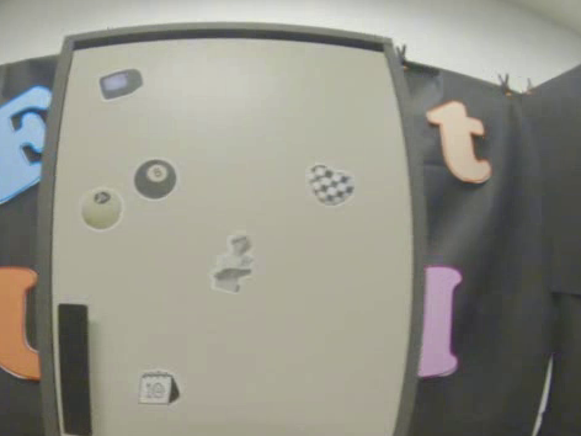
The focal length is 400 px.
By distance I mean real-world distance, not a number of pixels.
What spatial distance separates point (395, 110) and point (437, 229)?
633 mm

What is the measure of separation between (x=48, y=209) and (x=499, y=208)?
1063 mm

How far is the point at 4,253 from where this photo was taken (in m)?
0.78

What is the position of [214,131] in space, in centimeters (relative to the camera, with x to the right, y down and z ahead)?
(-7.0, -10.2, 39.8)

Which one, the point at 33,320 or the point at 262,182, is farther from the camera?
the point at 33,320

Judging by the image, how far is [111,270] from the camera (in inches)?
14.03

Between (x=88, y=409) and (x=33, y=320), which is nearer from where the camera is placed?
(x=88, y=409)

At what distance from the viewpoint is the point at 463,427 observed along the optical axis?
893mm

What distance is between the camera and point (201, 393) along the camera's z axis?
34.4cm

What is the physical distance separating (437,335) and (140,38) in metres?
0.92

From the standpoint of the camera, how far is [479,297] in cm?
96.6

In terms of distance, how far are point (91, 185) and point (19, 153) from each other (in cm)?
70.6

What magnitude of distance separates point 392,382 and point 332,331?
90 mm

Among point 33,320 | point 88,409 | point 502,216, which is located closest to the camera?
point 88,409

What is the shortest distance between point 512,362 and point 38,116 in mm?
1477

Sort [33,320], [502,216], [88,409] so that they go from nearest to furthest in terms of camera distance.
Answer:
[88,409] → [33,320] → [502,216]

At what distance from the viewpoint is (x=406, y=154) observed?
1.370 ft

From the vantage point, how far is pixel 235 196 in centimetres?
38.5

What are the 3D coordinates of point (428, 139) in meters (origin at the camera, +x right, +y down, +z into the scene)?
(0.383, -0.260, 1.048)

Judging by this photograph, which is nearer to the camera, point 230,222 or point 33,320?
point 230,222

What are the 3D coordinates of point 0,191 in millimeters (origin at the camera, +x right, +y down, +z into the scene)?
(-698, -122, 824)

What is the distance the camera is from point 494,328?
0.95 meters

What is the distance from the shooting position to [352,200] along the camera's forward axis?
399mm
